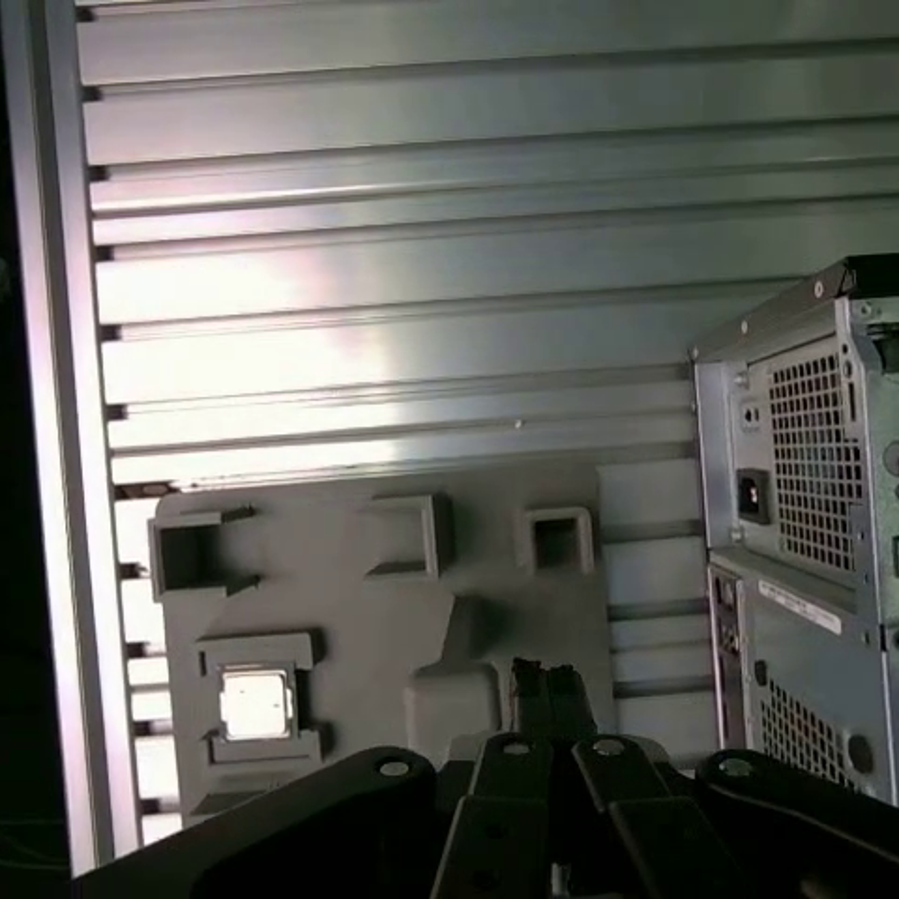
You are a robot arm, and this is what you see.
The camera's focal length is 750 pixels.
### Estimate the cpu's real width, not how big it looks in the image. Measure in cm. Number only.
3.5

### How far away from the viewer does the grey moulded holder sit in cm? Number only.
36.8

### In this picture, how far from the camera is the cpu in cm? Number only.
35.2

